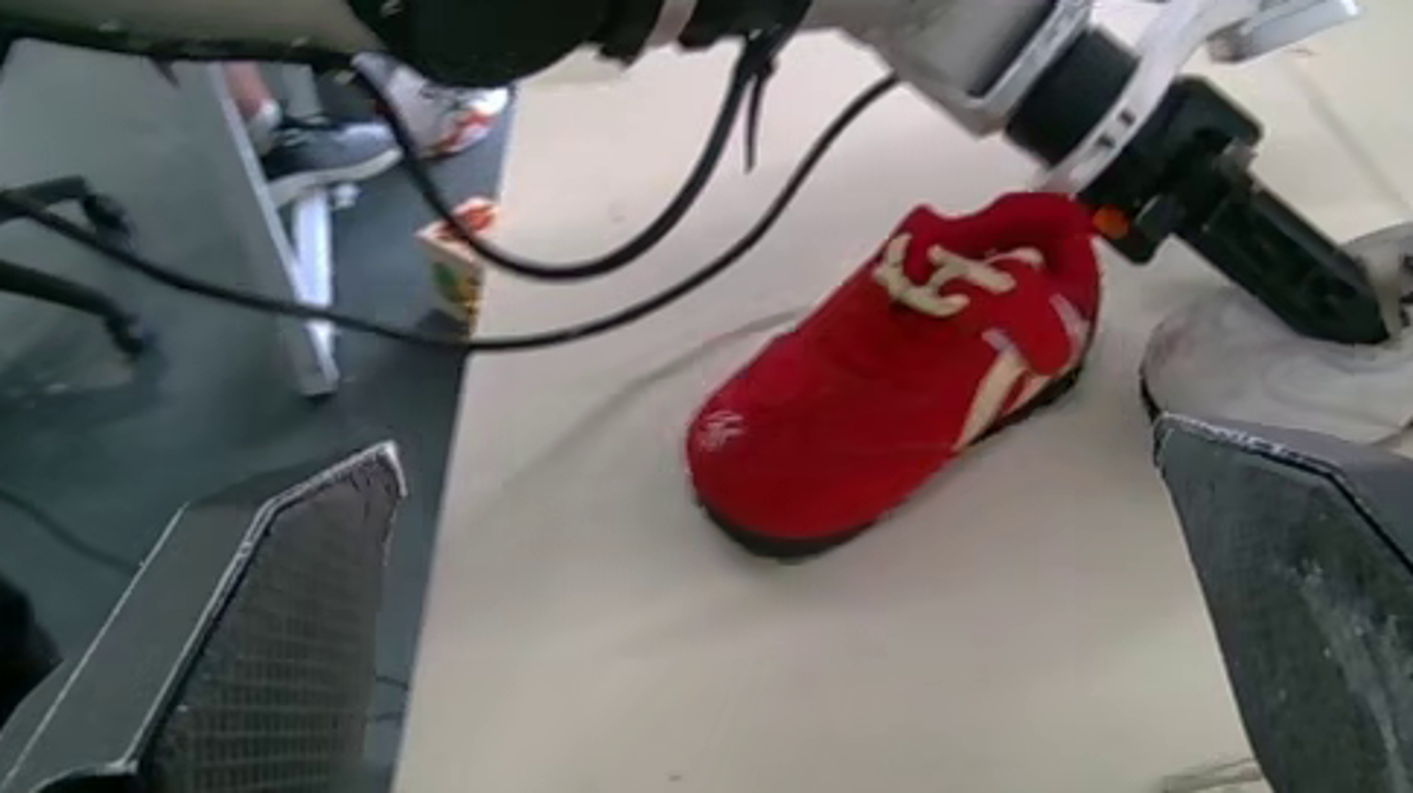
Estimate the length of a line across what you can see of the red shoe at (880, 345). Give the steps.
Physical size ≈ 7.0 cm
Endpoints: (831, 291), (969, 442)
Size in pixels = √((969 − 831)² + (442 − 291)²) = 205 px
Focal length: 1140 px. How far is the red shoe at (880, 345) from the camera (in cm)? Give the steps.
Distance = focal length × physical size ÷ size in pixels = 1140 × 7.0 ÷ 205 = 38.9 cm
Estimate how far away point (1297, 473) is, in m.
0.081
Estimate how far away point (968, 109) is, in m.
0.379
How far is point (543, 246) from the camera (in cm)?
48.0
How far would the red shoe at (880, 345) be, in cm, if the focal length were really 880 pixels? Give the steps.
Distance = focal length × physical size ÷ size in pixels = 880 × 7.0 ÷ 205 = 30.0 cm
